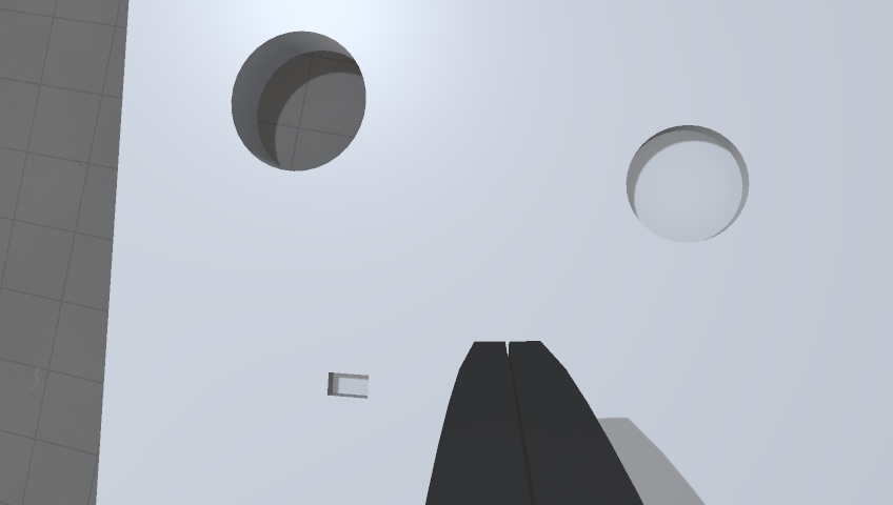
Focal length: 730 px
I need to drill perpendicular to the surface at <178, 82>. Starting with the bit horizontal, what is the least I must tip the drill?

90 degrees

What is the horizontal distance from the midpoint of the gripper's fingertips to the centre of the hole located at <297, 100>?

7.7 centimeters

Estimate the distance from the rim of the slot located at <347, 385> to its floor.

0.4 centimeters

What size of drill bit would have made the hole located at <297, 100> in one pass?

3.4 centimeters

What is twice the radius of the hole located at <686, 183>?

2.6 centimeters

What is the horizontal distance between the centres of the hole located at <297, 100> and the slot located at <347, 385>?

6.8 centimeters

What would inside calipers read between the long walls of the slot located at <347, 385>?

0.5 centimeters

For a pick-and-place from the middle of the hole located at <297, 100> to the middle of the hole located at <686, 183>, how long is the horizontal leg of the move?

9.1 centimeters

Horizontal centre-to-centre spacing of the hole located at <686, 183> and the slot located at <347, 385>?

8.9 centimeters

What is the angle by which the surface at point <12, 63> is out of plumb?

90 degrees

